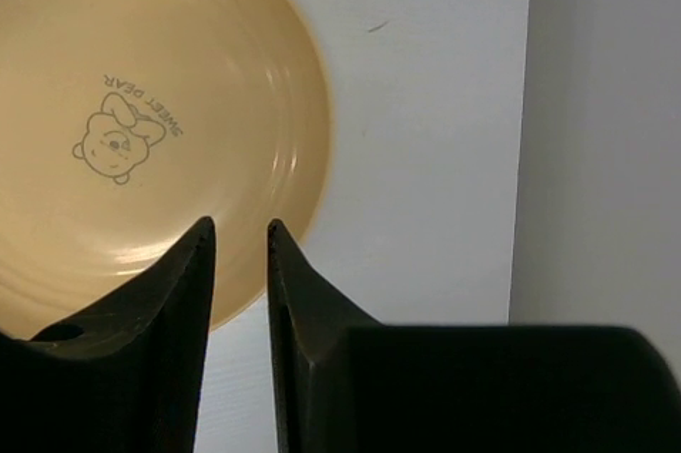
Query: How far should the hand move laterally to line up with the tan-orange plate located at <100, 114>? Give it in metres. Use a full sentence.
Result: The left/right displacement of the tan-orange plate located at <100, 114> relative to the tool tip is 0.069m to the left.
